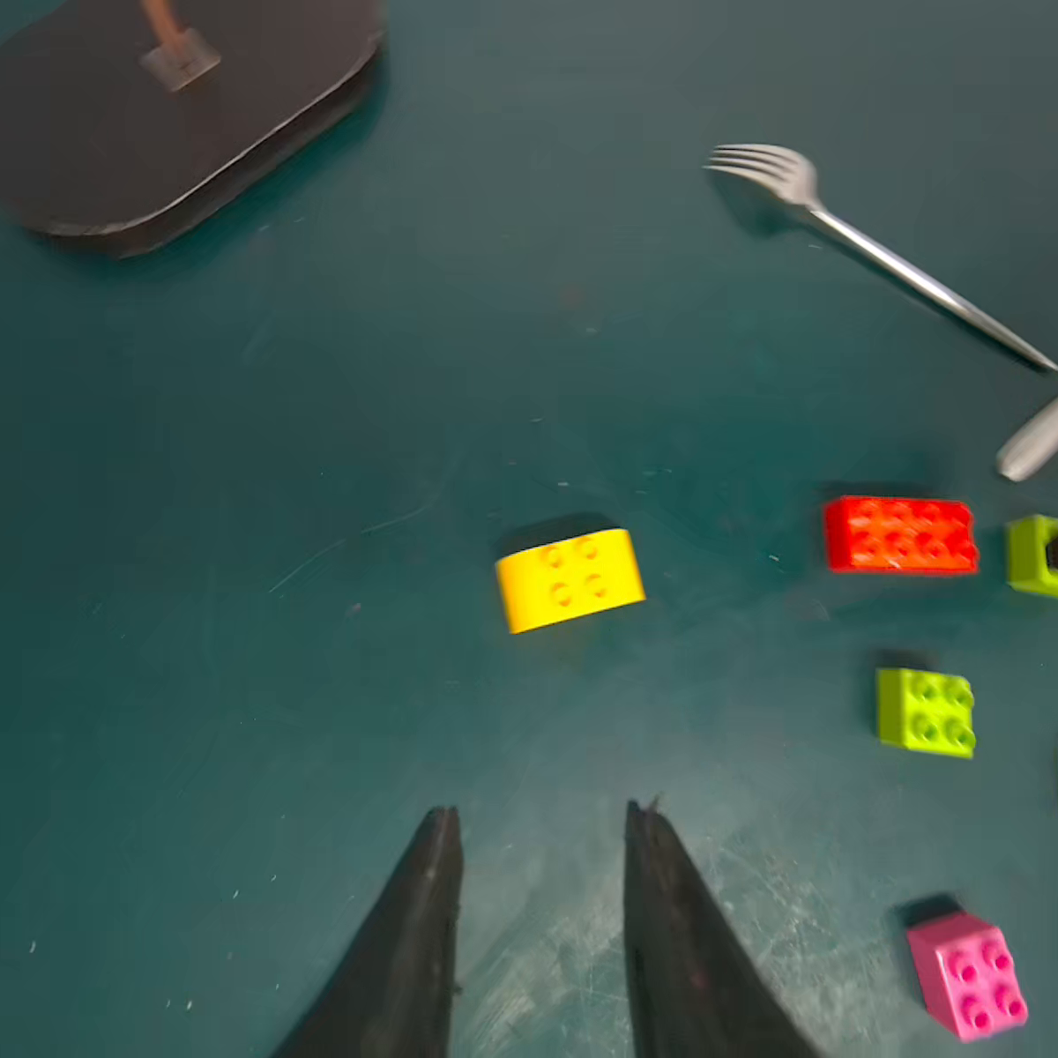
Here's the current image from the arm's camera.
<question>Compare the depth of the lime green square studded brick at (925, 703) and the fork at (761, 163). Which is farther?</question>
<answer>the fork</answer>
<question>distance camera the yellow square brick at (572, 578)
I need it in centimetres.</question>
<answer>roughly 25.9cm</answer>
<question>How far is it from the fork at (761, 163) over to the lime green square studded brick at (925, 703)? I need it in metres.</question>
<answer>roughly 0.273m</answer>
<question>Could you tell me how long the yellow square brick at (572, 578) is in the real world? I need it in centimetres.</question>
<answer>roughly 6.1cm</answer>
